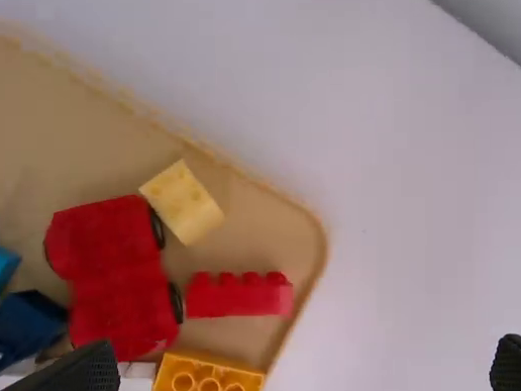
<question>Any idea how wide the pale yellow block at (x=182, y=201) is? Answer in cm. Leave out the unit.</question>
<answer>3.3</answer>
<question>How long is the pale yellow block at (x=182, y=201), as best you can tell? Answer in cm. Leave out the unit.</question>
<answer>4.9</answer>
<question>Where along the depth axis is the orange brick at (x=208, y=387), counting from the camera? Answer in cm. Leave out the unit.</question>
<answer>24.4</answer>
